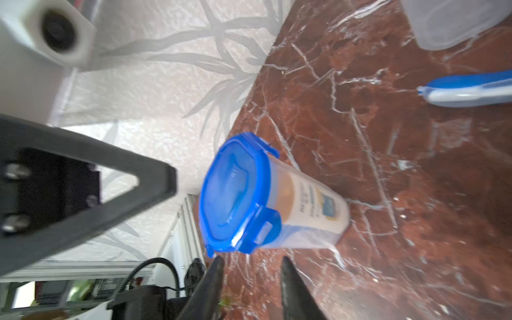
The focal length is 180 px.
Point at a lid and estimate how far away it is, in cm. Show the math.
Position in the image: (239, 224)
Opposite edges: (237, 135), (240, 251)
Apparent span = √((240 - 237)² + (251 - 135)²) = 116 px
True span ≈ 8.0 cm
Distance from the camera = focal length · true span / apparent span = 180 · 8.0 / 116 = 12.4 cm
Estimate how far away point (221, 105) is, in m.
0.52
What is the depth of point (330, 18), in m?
0.32
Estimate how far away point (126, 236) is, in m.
0.57
